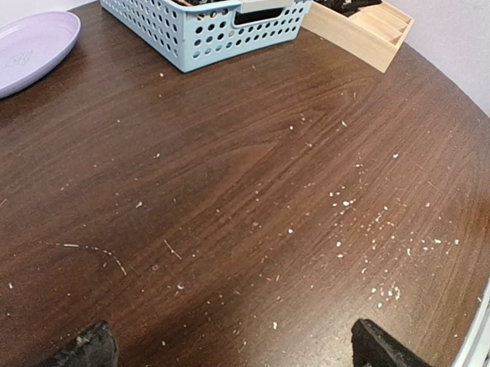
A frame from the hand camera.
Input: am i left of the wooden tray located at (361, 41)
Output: Yes.
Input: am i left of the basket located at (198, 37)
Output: No.
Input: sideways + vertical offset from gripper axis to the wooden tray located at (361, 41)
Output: Right 18.9 centimetres; up 15.1 centimetres.
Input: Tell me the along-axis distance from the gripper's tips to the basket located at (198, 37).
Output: About 22.9 centimetres.
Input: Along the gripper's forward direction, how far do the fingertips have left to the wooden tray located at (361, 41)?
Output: About 35.2 centimetres.
